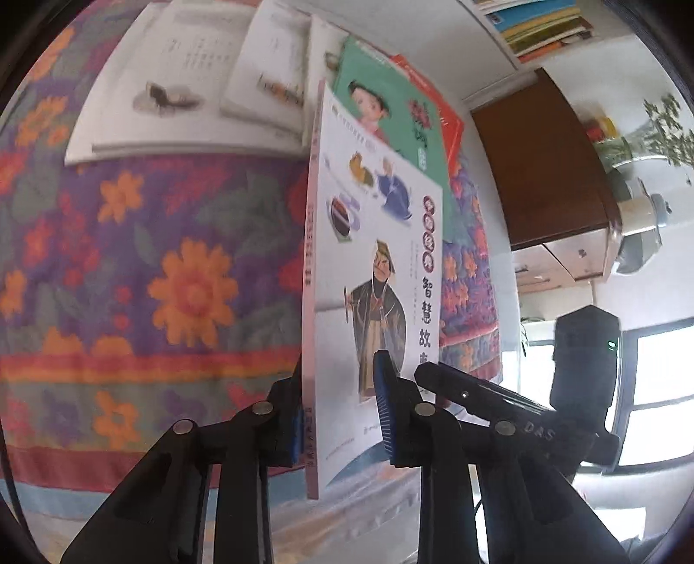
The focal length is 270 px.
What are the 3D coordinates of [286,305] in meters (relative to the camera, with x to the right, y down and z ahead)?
(-0.033, 0.009, 0.148)

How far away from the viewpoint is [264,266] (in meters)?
0.144

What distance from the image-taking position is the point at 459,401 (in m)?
0.156

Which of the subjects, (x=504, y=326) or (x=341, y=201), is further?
(x=504, y=326)

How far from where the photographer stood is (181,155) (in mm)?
119

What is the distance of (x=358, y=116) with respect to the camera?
189 millimetres

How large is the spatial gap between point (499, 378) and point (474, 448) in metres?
0.306

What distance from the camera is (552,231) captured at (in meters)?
0.364

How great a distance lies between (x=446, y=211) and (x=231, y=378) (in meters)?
0.254

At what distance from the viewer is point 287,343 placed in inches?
5.71

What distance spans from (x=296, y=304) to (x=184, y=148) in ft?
0.382

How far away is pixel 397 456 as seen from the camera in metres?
0.070

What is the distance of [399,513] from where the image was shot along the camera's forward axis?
0.184 meters

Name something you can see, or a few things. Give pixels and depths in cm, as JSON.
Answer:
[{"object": "white book", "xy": [373, 278], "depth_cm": 17.1}, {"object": "flowered cloth", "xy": [130, 243], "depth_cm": 10.0}]

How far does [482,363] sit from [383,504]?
0.188m

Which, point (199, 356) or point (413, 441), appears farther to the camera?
point (199, 356)

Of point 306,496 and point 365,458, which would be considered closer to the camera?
point 306,496

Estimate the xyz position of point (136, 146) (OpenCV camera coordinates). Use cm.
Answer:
(-11.7, -8.1, 9.9)
